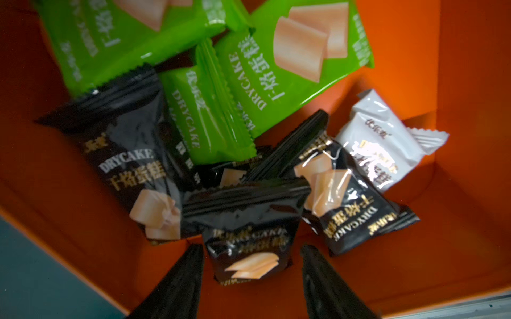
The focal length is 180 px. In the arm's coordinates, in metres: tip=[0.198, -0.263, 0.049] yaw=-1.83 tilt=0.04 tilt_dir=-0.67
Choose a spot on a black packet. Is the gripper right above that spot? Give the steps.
Black packet: at (249, 234)
Going straight down, the gripper lands at: (253, 256)
Offset right in the image ~ -0.001 m
Offset up in the image ~ 0.016 m
Image right, in the arm's axes = (cos(yaw), sin(yaw)) = (cos(-1.83), sin(-1.83)) = (-0.256, -0.967)
Image up, in the arm's axes = (-sin(yaw), cos(yaw)) = (0.967, -0.256)
Move = offset right * image right + offset up * image up = -0.001 * (-0.256, -0.967) + 0.016 * (0.967, -0.256) = (0.016, -0.003) m
Target = tip + move = (0.198, -0.263) + (0.016, -0.003) = (0.214, -0.266) m
Length of the move = sqrt(0.016**2 + (-0.003)**2) = 0.016 m
Lined up (within 0.02 m)? 0.016 < 0.02, so yes
